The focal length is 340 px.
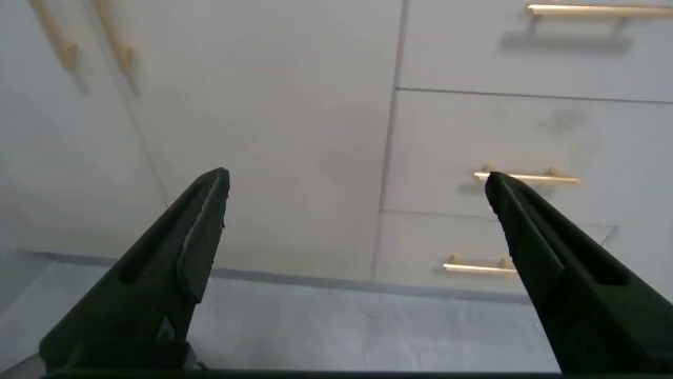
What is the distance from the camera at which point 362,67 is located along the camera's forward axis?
40.6 cm

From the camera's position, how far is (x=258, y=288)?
0.770m

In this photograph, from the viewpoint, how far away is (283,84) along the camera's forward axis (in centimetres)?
43.0

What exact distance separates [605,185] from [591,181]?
2.2cm

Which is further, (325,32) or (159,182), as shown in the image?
(159,182)

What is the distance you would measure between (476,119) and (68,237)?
0.784m

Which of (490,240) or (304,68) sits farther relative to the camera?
(490,240)

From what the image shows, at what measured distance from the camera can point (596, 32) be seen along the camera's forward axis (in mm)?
362

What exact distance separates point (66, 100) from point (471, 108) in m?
0.550

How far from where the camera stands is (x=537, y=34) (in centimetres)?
36.7

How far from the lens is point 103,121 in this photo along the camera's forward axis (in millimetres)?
497

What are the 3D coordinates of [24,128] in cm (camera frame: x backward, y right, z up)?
(-52.0, -47.3, 9.3)

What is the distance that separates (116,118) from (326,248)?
38.6 cm

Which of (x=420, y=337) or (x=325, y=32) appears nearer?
(x=325, y=32)

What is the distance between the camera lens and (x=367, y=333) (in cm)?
69.5

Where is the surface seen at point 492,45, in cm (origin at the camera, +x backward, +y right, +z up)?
(-37.7, 17.3, 15.9)

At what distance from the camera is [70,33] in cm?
41.6

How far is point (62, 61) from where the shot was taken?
43.5cm

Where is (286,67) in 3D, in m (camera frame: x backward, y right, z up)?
(-0.416, -0.059, 0.147)

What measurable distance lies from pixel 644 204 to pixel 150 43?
709 millimetres

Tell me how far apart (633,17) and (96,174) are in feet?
2.433
